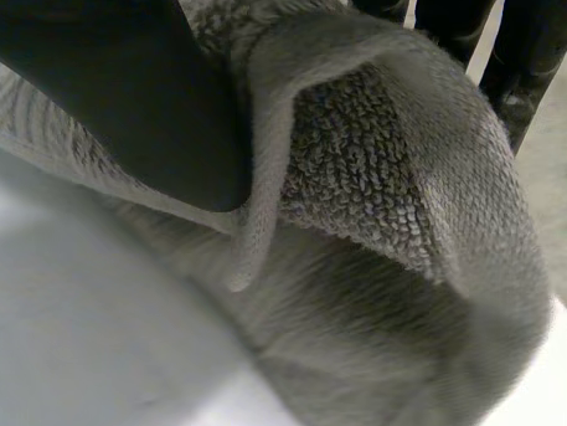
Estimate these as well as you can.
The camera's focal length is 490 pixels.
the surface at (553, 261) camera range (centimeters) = 59.2
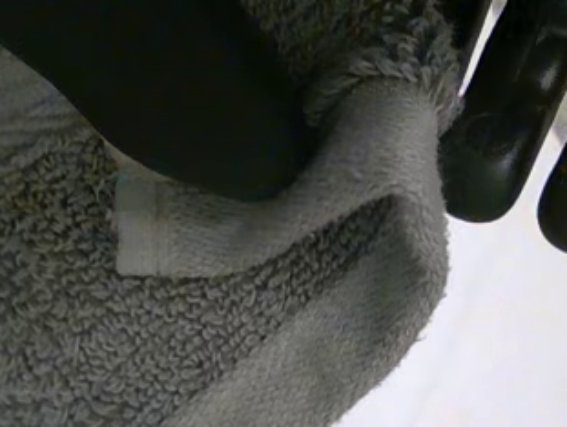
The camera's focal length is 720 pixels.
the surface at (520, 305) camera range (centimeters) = 38.5
